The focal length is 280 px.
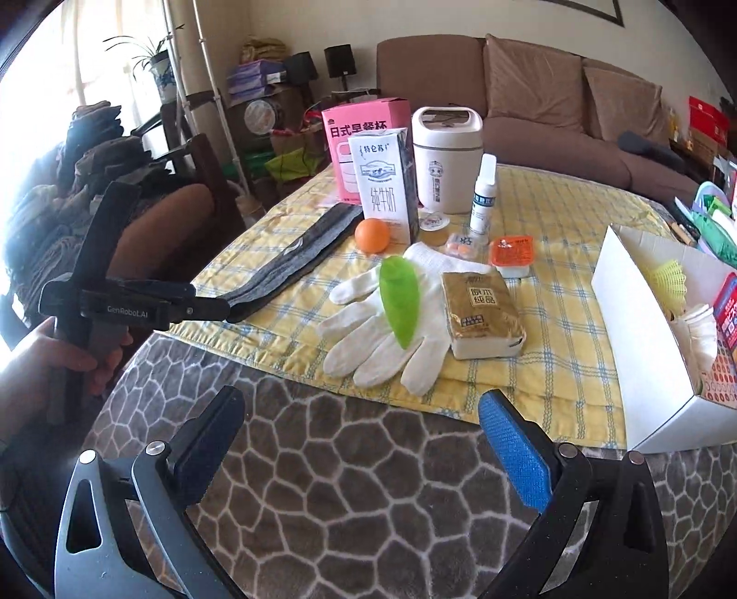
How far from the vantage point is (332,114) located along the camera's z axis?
323 millimetres

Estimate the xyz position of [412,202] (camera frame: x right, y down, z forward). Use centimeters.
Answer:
(5.7, -11.6, 29.9)

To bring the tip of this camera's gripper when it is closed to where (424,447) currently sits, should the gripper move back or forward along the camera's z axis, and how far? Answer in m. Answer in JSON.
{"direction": "forward", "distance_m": 0.030}

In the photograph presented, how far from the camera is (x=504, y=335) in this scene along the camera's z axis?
177 mm

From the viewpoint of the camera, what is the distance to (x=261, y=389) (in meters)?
0.208

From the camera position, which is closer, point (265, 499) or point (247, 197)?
point (265, 499)

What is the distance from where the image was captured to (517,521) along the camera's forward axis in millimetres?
109

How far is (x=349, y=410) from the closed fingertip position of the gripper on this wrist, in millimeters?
68

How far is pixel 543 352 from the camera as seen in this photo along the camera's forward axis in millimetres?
179

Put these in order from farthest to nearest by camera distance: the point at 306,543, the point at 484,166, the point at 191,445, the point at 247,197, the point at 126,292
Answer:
the point at 247,197
the point at 484,166
the point at 126,292
the point at 306,543
the point at 191,445

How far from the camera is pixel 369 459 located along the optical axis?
159mm

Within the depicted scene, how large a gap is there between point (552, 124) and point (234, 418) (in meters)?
1.601

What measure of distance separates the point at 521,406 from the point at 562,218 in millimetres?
315

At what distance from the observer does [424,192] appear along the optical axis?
0.352m

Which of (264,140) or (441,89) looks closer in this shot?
(441,89)

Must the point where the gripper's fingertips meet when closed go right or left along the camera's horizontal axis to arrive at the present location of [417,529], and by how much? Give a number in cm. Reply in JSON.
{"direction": "right", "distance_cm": 3.0}

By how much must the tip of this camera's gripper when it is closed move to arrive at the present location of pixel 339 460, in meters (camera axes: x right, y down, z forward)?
(-0.016, 0.061, 0.032)

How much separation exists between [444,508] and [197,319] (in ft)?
0.698

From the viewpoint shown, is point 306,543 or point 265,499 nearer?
point 306,543

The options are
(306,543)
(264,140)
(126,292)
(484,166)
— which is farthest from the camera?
(264,140)

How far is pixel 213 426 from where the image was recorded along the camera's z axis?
0.078m

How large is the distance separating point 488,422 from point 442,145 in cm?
30.7

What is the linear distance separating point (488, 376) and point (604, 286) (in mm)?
157

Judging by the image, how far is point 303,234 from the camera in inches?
13.74

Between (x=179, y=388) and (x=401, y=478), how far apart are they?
20.7 centimetres

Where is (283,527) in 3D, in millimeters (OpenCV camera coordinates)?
(-48, 135, 129)

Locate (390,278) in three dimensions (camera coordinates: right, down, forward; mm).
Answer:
(26, -25, 260)
